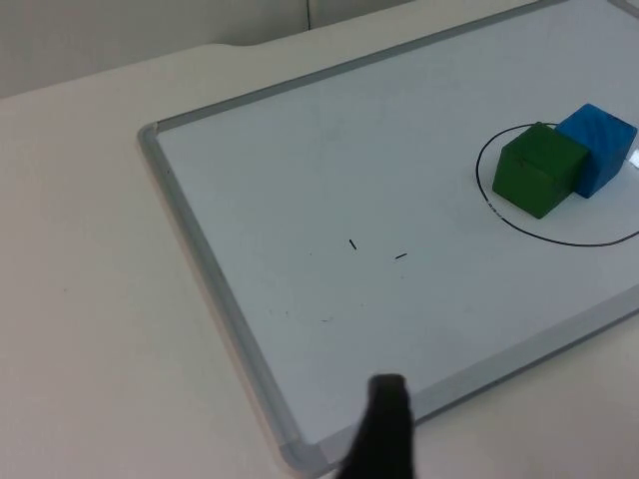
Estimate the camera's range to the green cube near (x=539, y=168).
19.1 inches
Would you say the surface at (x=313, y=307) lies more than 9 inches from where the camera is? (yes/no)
yes
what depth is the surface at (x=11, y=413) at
16.5 inches
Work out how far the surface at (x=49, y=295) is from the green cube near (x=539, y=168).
15.7 inches
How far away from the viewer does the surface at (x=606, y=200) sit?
20.7 inches
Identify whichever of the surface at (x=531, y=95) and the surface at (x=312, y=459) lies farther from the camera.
the surface at (x=531, y=95)
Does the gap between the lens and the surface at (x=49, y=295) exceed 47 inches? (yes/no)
no
